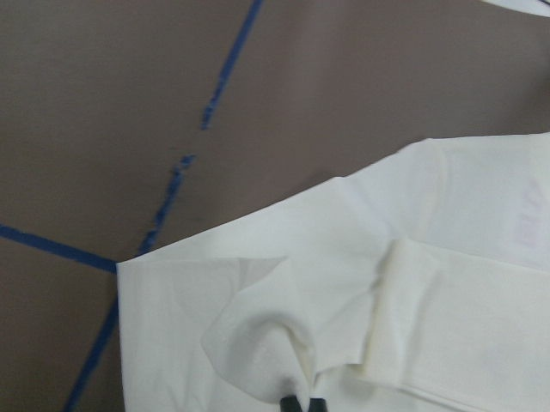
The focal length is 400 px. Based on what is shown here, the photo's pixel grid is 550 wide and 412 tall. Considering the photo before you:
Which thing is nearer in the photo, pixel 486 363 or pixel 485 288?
pixel 486 363

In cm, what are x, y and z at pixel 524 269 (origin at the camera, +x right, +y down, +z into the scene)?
(22.4, 5.6, 35.9)

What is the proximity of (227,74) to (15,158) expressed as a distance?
0.689 ft

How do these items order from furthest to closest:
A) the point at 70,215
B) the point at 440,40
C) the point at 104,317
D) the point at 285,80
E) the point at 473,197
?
the point at 440,40, the point at 285,80, the point at 473,197, the point at 70,215, the point at 104,317

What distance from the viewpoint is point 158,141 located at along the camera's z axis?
0.372m

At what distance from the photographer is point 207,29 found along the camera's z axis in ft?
1.363

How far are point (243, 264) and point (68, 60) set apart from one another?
267 mm

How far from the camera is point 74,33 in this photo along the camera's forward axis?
40.2 centimetres

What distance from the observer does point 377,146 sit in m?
0.387

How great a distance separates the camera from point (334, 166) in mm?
377

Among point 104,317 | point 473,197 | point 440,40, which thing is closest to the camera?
point 104,317

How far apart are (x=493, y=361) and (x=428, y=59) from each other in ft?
0.990

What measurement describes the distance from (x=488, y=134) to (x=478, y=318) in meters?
0.184

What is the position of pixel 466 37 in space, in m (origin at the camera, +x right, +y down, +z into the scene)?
(0.210, -0.188, 0.439)

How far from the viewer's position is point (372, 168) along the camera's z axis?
379mm

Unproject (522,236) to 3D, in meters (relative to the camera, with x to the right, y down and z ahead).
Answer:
(0.228, 0.026, 0.369)

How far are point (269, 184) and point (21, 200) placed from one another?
0.216m

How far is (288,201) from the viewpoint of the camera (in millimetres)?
362

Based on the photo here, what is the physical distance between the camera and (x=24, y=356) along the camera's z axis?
1.006 ft

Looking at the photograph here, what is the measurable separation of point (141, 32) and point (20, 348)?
0.312m

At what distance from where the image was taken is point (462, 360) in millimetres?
327

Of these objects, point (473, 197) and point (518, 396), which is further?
point (473, 197)

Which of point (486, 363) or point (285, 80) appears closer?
point (486, 363)
